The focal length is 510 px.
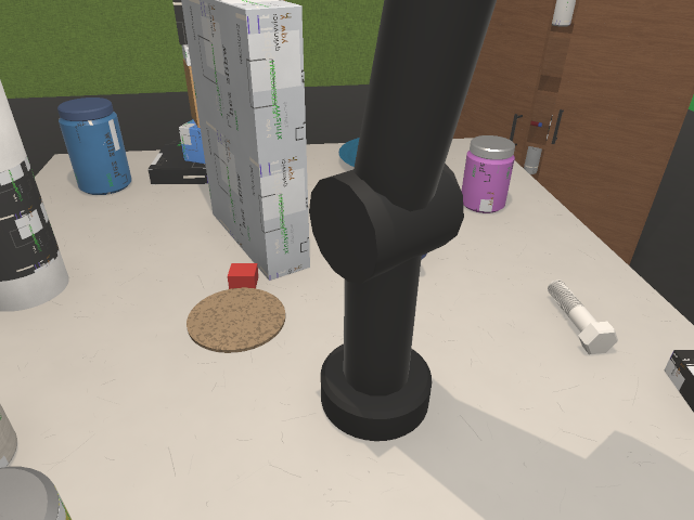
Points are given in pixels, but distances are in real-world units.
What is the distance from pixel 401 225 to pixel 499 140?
1.592 ft

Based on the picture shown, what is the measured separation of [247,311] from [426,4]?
390mm

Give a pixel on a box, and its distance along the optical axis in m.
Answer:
(254,125), 0.512 m

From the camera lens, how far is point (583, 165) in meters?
1.774

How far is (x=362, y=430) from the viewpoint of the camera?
415 mm

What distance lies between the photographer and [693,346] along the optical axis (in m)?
0.527

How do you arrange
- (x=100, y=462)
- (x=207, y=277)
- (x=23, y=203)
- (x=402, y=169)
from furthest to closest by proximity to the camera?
(x=207, y=277) → (x=23, y=203) → (x=100, y=462) → (x=402, y=169)

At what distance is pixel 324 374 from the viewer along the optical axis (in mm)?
440

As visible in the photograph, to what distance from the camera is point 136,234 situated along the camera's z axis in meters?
0.701

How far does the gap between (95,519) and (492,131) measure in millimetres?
1719

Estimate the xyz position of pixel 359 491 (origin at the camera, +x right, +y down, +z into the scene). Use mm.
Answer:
(9, 175, 387)

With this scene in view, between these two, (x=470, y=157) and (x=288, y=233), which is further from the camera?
(x=470, y=157)

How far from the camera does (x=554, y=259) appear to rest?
26.04 inches

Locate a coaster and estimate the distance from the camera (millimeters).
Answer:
(235, 320), 546 millimeters

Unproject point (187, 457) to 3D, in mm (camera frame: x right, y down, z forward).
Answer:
(-128, 158, 409)

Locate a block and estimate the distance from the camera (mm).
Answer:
(243, 275), 588 mm

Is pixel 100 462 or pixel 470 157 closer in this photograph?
pixel 100 462

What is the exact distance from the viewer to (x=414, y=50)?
257 mm

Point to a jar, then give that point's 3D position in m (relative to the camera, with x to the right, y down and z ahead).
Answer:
(487, 173), at (0.199, -0.122, 0.726)

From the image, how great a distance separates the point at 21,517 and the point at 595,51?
1.818m

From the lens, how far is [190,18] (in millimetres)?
588
